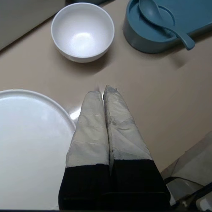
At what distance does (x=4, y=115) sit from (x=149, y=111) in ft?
0.905

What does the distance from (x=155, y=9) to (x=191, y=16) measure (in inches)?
3.27

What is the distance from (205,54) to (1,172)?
0.471m

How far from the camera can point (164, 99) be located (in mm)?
423

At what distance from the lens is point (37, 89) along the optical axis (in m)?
0.394

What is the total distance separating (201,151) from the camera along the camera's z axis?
1.354m

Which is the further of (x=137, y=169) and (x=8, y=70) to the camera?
(x=8, y=70)

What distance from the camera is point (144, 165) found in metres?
0.084

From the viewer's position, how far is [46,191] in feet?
1.130

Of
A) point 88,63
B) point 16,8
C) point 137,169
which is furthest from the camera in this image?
point 88,63

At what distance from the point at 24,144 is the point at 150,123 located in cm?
23.8

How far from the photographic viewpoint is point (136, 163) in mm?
85

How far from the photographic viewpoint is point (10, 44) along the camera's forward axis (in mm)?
404

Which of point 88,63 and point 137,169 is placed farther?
point 88,63

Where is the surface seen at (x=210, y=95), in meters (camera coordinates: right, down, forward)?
(0.210, -0.022, 0.438)

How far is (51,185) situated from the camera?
1.141 ft

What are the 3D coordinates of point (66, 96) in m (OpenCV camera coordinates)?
(-0.078, -0.019, 0.397)
